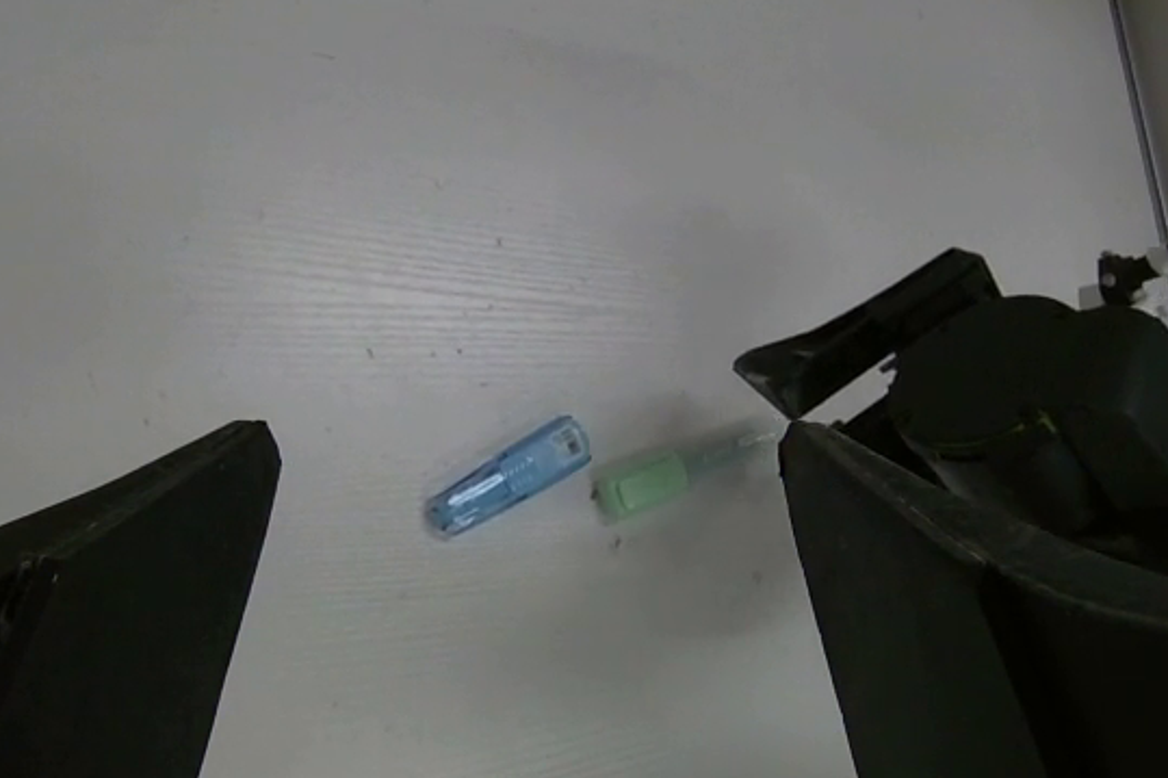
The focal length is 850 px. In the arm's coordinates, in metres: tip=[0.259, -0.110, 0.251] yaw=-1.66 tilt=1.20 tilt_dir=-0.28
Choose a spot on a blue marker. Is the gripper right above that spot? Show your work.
Blue marker: pixel (505, 480)
Where the gripper would land: (299, 523)
Gap right in the picture ≈ 0.090 m
Gap up in the picture ≈ 0.020 m
Picture right, in the arm's axes = (cos(yaw), sin(yaw)) = (cos(-1.66), sin(-1.66)) = (-0.089, -0.996)
Picture up, in the arm's axes = (-sin(yaw), cos(yaw)) = (0.996, -0.089)
Move = gap right · picture right + gap up · picture up = 0.090 · (-0.089, -0.996) + 0.020 · (0.996, -0.089) = (0.012, -0.091) m
Goal = tip + move = (0.259, -0.110) + (0.012, -0.091) = (0.271, -0.201) m
Length of the move = √(0.012² + (-0.091)²) = 0.092 m
Lined up (within 0.02 m)? 0.092 ≥ 0.02, so no
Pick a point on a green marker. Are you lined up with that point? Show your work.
Green marker: pixel (662, 475)
Where the gripper would land: (299, 523)
Gap right in the picture ≈ 0.175 m
Gap up in the picture ≈ 0.026 m
Picture right, in the arm's axes = (cos(yaw), sin(yaw)) = (cos(-1.66), sin(-1.66)) = (-0.089, -0.996)
Picture up, in the arm's axes = (-sin(yaw), cos(yaw)) = (0.996, -0.089)
Move = gap right · picture right + gap up · picture up = 0.175 · (-0.089, -0.996) + 0.026 · (0.996, -0.089) = (0.010, -0.177) m
Goal = tip + move = (0.259, -0.110) + (0.010, -0.177) = (0.269, -0.287) m
Length of the move = √(0.010² + (-0.177)²) = 0.177 m
Lined up (within 0.02 m)? 0.177 ≥ 0.02, so no
